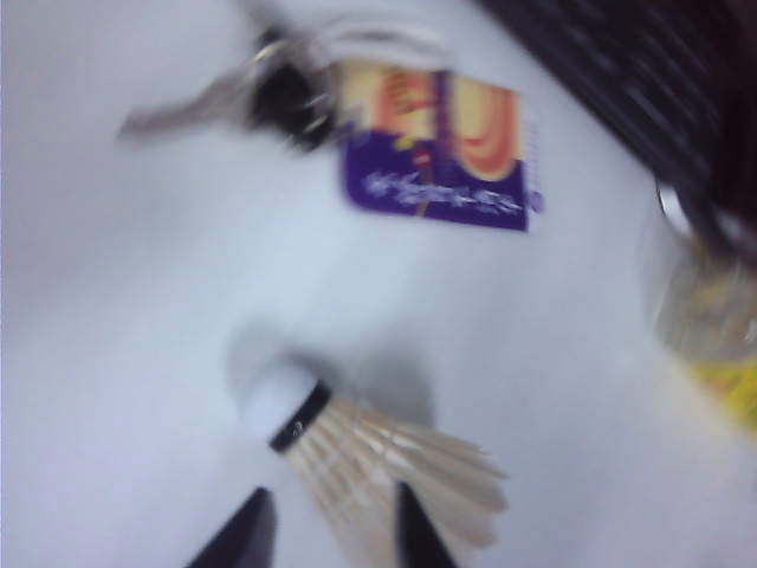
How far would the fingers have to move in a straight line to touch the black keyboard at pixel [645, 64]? 277 mm
